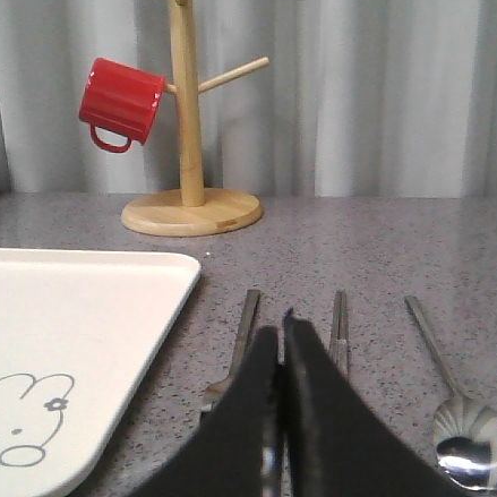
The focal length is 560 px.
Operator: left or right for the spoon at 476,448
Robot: Right.
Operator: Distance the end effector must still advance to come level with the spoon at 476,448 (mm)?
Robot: ~102 mm.
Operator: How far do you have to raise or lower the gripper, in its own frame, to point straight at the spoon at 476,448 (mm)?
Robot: 117 mm down.
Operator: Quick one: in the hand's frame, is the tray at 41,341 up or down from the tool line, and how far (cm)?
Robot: 12.8 cm down.
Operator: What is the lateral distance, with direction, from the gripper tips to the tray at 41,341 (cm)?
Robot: 15.0 cm to the left.
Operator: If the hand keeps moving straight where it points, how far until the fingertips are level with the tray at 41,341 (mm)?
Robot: ~201 mm.
